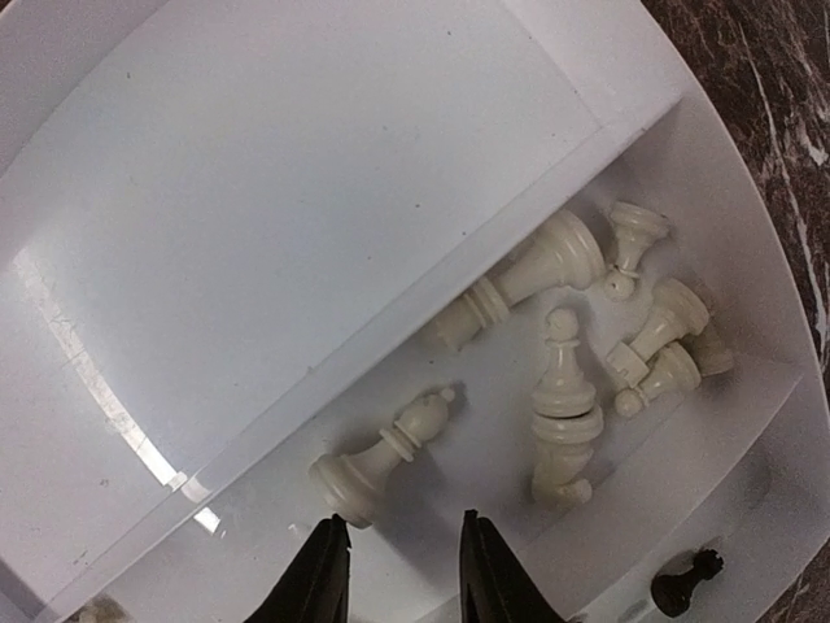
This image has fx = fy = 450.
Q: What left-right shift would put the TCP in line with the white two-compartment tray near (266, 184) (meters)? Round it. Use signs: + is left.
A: +0.03
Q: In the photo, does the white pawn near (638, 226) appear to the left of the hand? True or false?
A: false
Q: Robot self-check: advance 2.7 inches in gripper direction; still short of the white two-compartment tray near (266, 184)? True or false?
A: false
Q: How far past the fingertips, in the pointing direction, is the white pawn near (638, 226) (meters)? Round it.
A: 0.03
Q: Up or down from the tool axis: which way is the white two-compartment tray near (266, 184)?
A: up
